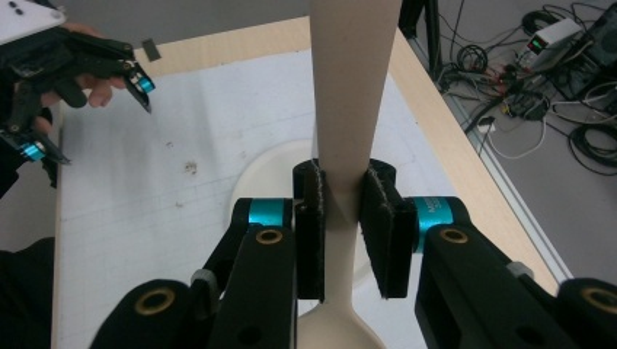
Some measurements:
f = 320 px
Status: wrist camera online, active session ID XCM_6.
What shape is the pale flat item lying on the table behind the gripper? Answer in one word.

Round

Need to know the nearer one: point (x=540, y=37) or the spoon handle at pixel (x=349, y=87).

spoon handle at pixel (x=349, y=87)

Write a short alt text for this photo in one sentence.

A black robot gripper with blue accents holds a pale utensil upright over a white-covered table, with tangled cables on the floor nearby.

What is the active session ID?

The active session ID is XCM_6.

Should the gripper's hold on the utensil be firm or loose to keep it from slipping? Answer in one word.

Firm

